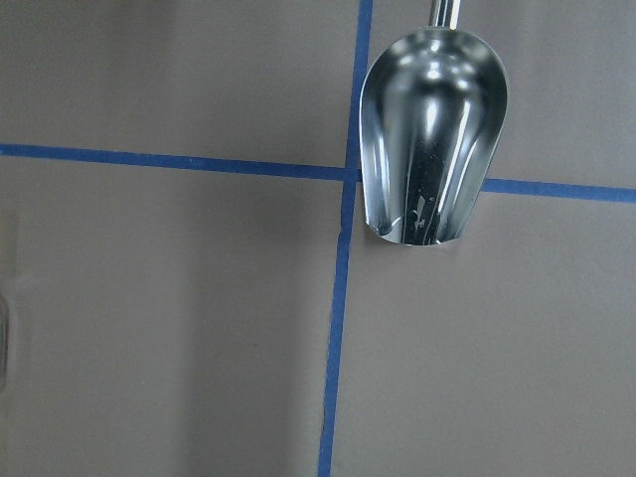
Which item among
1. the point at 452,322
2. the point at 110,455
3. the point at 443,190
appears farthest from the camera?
the point at 110,455

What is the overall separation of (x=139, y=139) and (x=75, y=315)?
0.503 feet

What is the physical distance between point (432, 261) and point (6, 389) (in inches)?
14.44

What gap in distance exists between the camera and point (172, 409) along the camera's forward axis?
1.218 feet

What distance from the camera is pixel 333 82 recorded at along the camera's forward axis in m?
0.354

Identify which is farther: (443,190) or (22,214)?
(22,214)

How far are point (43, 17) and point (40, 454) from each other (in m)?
0.362

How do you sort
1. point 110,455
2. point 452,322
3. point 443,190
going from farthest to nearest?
point 110,455, point 452,322, point 443,190

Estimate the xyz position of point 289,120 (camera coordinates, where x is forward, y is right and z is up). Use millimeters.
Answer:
(358, -23, 91)

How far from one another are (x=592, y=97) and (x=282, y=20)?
0.239 m

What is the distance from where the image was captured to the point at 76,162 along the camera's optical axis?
0.373 metres

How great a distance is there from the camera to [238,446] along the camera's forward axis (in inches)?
14.46

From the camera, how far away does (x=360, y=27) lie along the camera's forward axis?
0.351 meters

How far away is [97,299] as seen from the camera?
0.374 meters

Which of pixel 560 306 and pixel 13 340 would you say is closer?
pixel 560 306

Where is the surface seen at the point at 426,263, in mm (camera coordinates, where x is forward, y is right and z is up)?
(351, 82, -20)

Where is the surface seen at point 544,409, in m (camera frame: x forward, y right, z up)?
(0.346, 0.169, -0.130)

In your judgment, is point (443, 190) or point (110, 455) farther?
point (110, 455)

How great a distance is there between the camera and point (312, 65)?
355 millimetres

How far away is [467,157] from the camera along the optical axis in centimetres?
31.6

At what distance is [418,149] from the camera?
1.056 feet

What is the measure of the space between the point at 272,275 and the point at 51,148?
0.210 meters

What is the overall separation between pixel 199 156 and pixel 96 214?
3.81 inches
